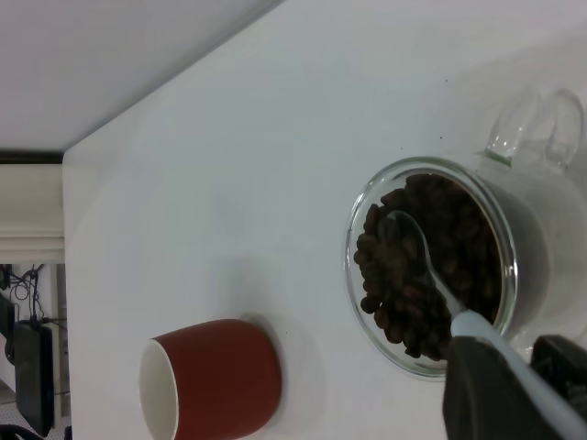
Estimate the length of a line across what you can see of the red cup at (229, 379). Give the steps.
Actual size ≈ 11.0 cm
Edge pixels: (139, 379), (280, 379)
Size in the image = 280 − 139 = 141 px
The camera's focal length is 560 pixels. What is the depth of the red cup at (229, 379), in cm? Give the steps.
Depth = focal length × actual size / size in the image = 560 × 11.0 / 141 = 43.7 cm
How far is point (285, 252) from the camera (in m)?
0.43
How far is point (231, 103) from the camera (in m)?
0.48
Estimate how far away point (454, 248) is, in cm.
21.7
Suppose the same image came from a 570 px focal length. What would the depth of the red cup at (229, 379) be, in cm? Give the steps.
Depth = focal length × actual size / size in the image = 570 × 11.0 / 141 = 44.5 cm
